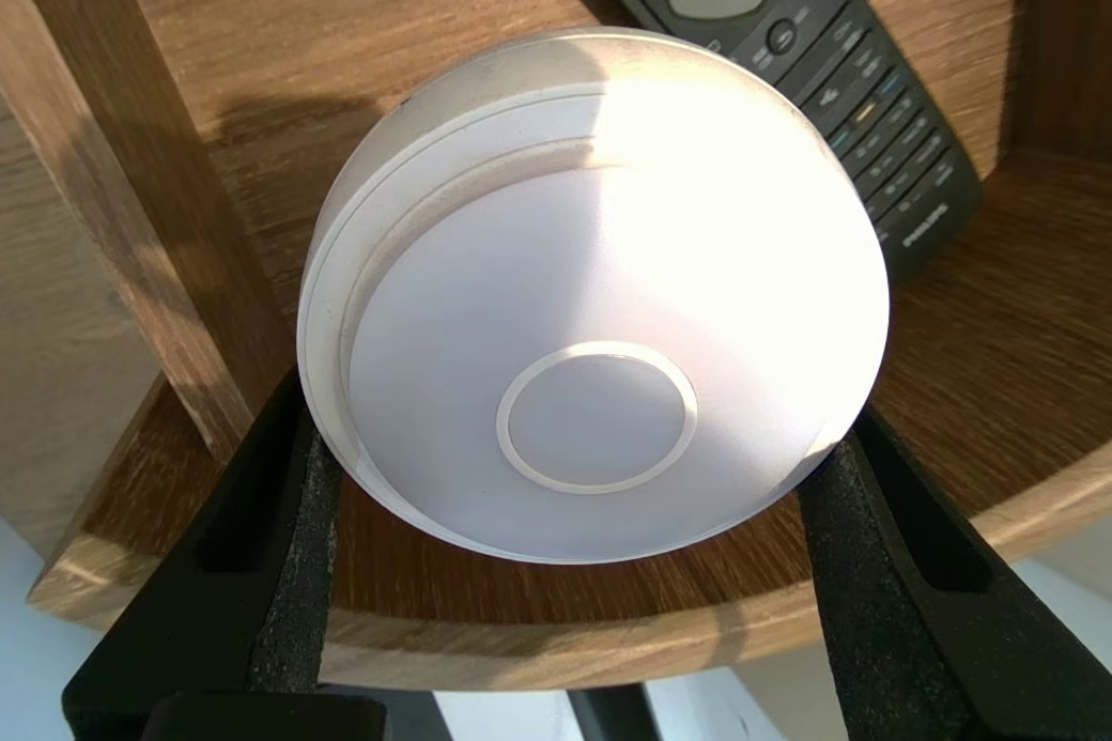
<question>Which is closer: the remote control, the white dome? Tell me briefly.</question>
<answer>Closer: the white dome</answer>
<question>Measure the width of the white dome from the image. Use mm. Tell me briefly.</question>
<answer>Maybe 74 mm.</answer>
